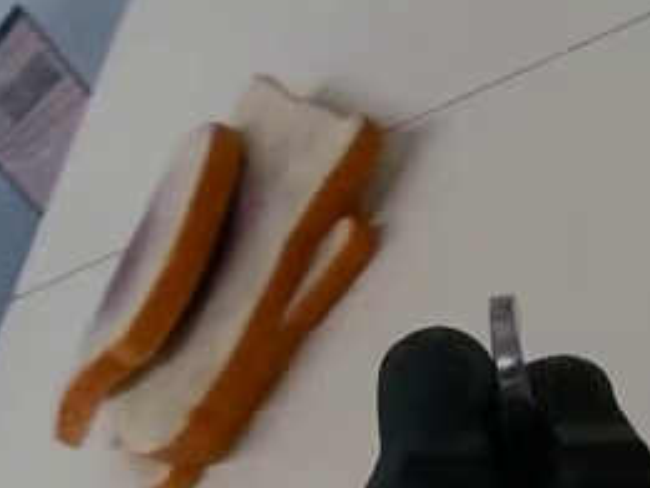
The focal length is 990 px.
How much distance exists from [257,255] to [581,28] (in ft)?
0.411

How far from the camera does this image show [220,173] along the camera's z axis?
359 millimetres

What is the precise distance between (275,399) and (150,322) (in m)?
0.051

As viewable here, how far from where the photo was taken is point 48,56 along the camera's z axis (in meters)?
1.070

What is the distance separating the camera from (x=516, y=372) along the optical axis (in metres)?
0.092

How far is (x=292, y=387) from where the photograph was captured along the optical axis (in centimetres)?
32.3

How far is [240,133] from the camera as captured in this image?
38.4cm

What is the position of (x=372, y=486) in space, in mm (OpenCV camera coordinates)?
(4, 19, 77)

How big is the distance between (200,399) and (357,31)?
0.170 metres

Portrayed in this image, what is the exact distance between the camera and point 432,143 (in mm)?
315

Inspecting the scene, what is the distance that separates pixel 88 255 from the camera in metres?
0.622

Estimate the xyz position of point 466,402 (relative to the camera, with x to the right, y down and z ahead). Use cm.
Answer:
(1.2, 1.4, 8.5)

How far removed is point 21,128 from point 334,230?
1.015 m

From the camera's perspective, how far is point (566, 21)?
0.280 meters

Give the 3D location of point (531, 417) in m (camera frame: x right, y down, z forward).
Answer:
(0.018, 0.015, 0.083)

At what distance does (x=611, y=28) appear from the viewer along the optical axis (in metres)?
0.261

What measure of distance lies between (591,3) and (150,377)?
195 mm
